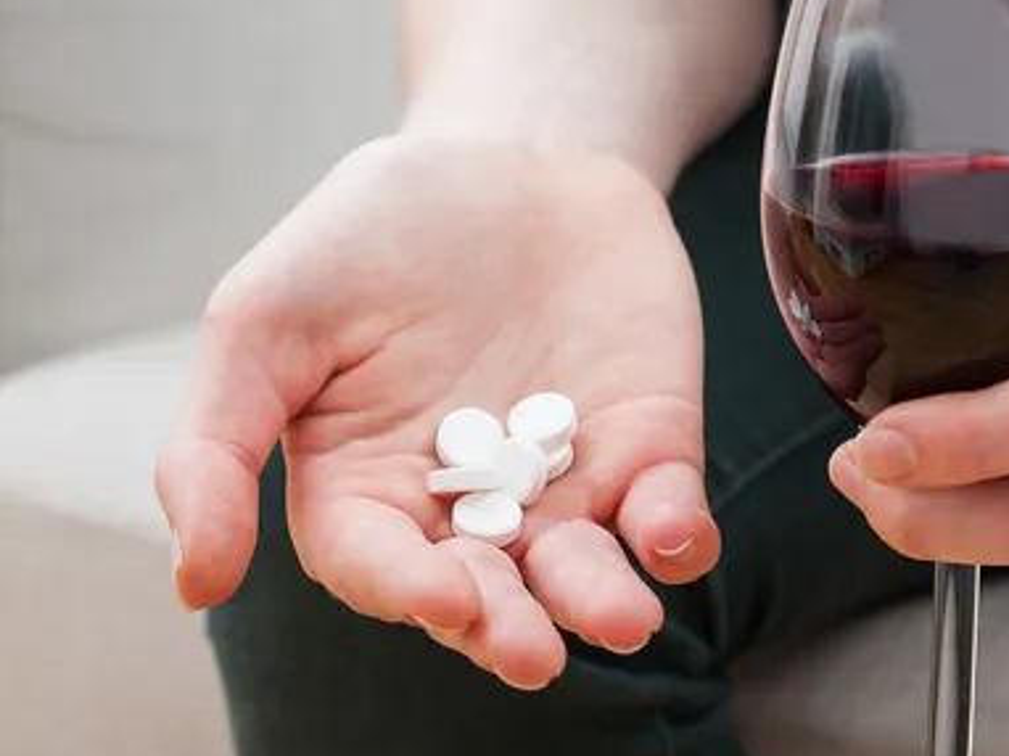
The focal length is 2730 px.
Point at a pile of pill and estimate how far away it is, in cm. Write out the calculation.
Position in the image: (503, 463)
Opposite edges: (452, 529), (566, 397)
Apparent span = √((566 - 452)² + (529 - 397)²) = 174 px
Physical span ≈ 3.7 cm
Depth = focal length × physical span / apparent span = 2730 × 3.7 / 174 = 58.1 cm
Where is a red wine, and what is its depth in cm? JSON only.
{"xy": [962, 268], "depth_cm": 51.4}
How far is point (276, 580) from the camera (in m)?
0.675
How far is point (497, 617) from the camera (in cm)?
53.5
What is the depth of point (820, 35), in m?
0.531
